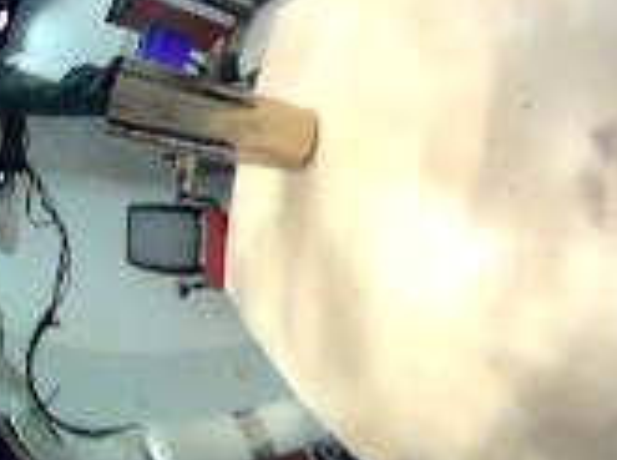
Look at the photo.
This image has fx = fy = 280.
<question>If you measured straight from the vase @ (215,114) to pixel (398,106) with a ruler, what would you get? A rough figure will do.</question>
<answer>0.22m</answer>
<question>From this vantage point, how far off is the vase @ (215,114)? A rough figure will do.</question>
<answer>0.34m</answer>
<question>Is it more than 0.1m from the camera to pixel (416,95)? Return a boolean.</question>
<answer>true</answer>
<question>Tell me how far into the scene pixel (256,256) sits, measured from the camera. A rough figure will do.</question>
<answer>0.61m</answer>
<question>Taking pixel (480,28) as the reference, how far behind it is pixel (181,13) in depth? A rough figure will do.</question>
<answer>3.10m</answer>
<question>Please tell me the depth of pixel (398,106) as seen from the camera. A rough figure will do.</question>
<answer>0.27m</answer>
<question>Check whether the distance from the camera to pixel (188,267) exceeds 0.9m. Return a boolean.</question>
<answer>true</answer>
<question>Please tell me the depth of pixel (304,345) as seen from the camera. A rough figure will do.</question>
<answer>0.45m</answer>
